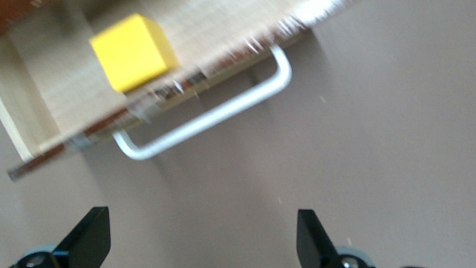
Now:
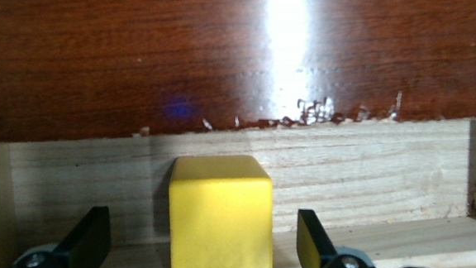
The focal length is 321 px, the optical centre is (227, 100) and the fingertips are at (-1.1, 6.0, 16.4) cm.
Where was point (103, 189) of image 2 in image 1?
[89, 86]
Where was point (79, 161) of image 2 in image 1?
[68, 72]
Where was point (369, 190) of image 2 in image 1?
[244, 11]
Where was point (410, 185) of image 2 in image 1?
out of view
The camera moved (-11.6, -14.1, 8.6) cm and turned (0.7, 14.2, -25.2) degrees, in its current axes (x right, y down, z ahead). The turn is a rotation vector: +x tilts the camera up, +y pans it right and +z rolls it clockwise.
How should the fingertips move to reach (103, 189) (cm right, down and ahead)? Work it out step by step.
In image 1: (89, 86)
Lens distortion: small
With the camera's turn undone = (89, 86) rotated by (-0.7, -14.2, 25.2) degrees = (7, 3)
Disparity in y = 3 − 189 = -186 px
Pixels from centre = 3 − 100 = -97 px
Depth = (focal length × move down − pixels from centre × move ahead) ÷ disparity = (321 × (-14.1) − (-97) × 8.6) ÷ (-186) = (-4526.1 − (-834.2)) ÷ (-186) = -3691.9 ÷ (-186) = 19.8 cm
Right of the camera = (x − centre x) × depth ÷ focal length = (103 − 227) × 19.8 ÷ 321 = -7.6 cm
Down from the camera = (y − centre y) × depth ÷ focal length = (189 − 100) × 19.8 ÷ 321 = 5.5 cm
Offset = (right, down, depth) − fingertips = (-7.6, 5.5, 19.8) − (-1.1, 6.0, 16.4) = (-6.5, -0.5, 3.4) cm
If I closed now, would that point be between the fingertips? no
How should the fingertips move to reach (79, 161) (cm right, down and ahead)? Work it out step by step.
In image 1: (68, 72)
Lens distortion: small
With the camera's turn undone = (68, 72) rotated by (-0.7, -14.2, 25.2) degrees = (-11, -23)
Disparity in y = -23 − 161 = -184 px
Pixels from centre = -23 − 100 = -123 px
Depth = (focal length × move down − pixels from centre × move ahead) ÷ disparity = (321 × (-14.1) − (-123) × 8.6) ÷ (-184) = (-4526.1 − (-1057.8)) ÷ (-184) = -3468.3 ÷ (-184) = 18.8 cm
Right of the camera = (x − centre x) × depth ÷ focal length = (79 − 227) × 18.8 ÷ 321 = -8.7 cm
Down from the camera = (y − centre y) × depth ÷ focal length = (161 − 100) × 18.8 ÷ 321 = 3.6 cm
Offset = (right, down, depth) − fingertips = (-8.7, 3.6, 18.8) − (-1.1, 6.0, 16.4) = (-7.6, -2.4, 2.4) cm
If I closed now, would that point be between the fingertips? no
